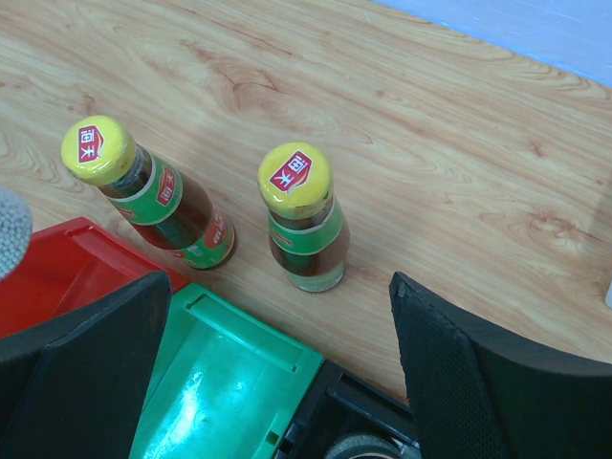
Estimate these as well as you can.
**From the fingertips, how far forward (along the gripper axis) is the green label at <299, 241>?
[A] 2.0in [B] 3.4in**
A

